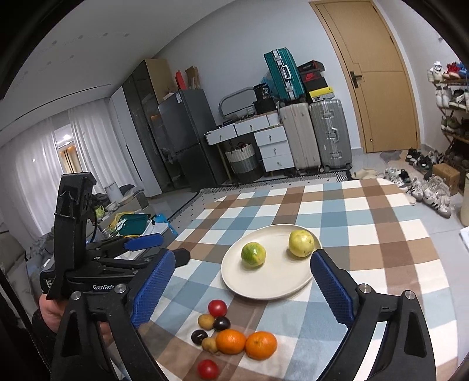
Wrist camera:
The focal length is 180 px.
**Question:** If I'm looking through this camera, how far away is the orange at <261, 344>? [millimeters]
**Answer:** 172 mm

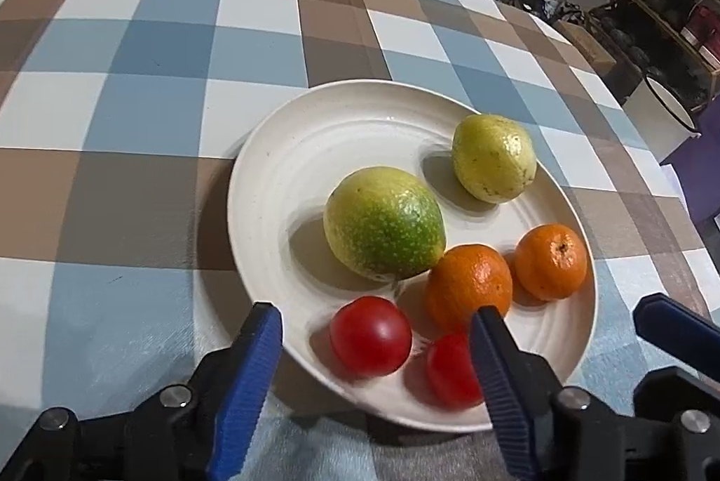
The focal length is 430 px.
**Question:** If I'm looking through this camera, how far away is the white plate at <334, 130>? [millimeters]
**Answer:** 237 mm

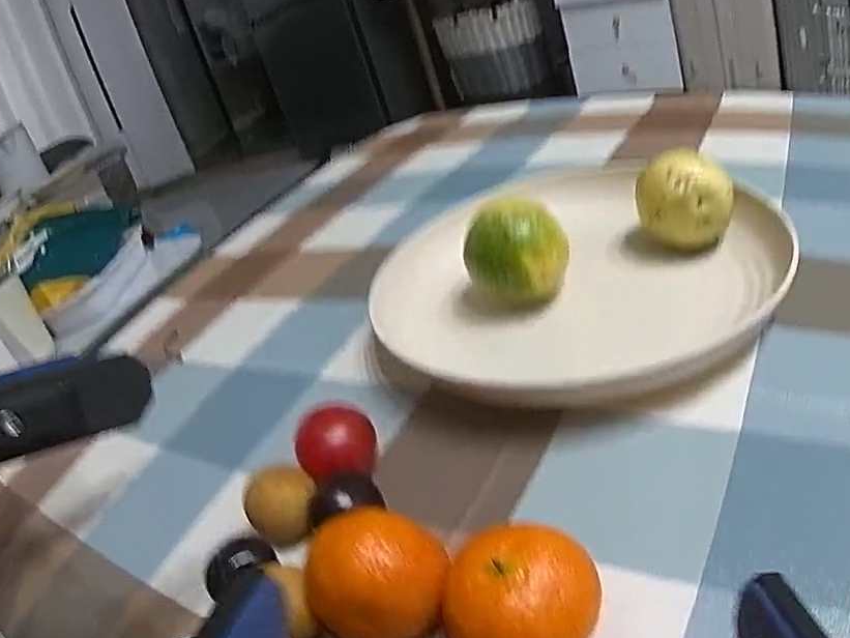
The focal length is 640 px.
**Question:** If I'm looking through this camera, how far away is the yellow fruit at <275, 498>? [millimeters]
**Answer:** 208 mm

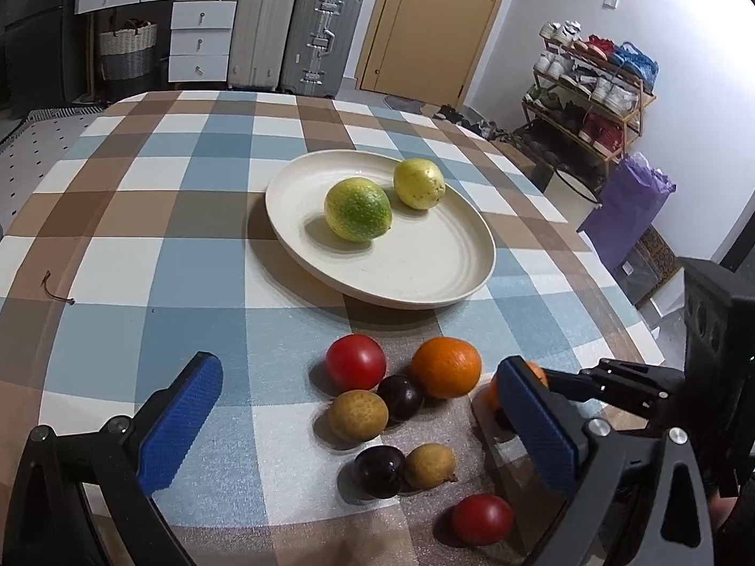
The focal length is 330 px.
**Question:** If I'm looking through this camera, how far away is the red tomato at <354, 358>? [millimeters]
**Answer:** 162 mm

